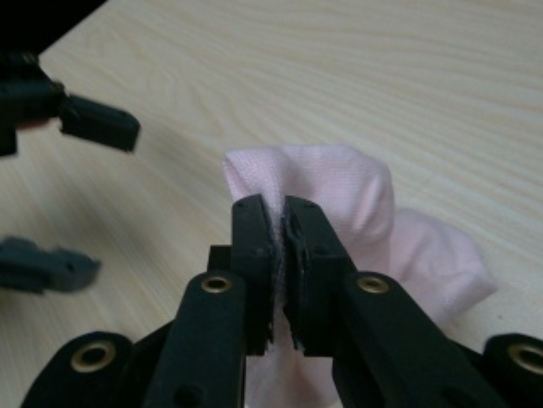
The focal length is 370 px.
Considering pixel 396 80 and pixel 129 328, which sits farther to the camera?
pixel 396 80

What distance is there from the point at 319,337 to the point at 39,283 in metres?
0.124

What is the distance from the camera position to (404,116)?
0.725ft

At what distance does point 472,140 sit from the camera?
0.664ft

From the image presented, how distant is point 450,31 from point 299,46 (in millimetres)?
99

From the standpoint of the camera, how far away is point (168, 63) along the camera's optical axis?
0.312 metres

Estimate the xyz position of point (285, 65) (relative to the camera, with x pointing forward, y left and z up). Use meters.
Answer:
(0.271, -0.010, 0.101)

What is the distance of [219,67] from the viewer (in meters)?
0.290

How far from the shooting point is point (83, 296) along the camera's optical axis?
211 millimetres

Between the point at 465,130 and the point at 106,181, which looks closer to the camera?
the point at 465,130

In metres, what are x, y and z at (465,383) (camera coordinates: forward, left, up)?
(0.049, -0.025, -0.023)

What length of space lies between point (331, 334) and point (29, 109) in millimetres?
185

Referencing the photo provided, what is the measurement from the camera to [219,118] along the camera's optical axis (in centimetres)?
26.0

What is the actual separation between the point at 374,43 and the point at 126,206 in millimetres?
202

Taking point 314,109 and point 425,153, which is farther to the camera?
point 314,109

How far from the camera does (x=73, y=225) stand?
0.244 m

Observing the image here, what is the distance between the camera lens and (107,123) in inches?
7.88

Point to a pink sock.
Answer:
[357, 194]
